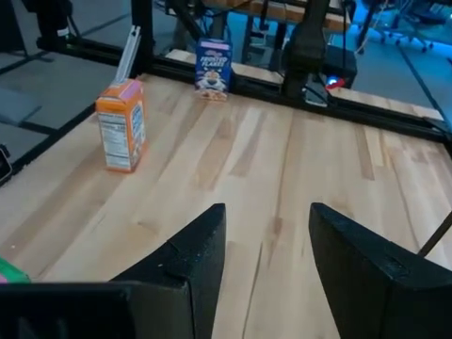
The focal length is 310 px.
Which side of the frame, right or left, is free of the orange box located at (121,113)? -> Right
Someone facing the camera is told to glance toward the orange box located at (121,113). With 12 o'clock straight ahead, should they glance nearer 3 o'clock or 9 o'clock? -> 3 o'clock
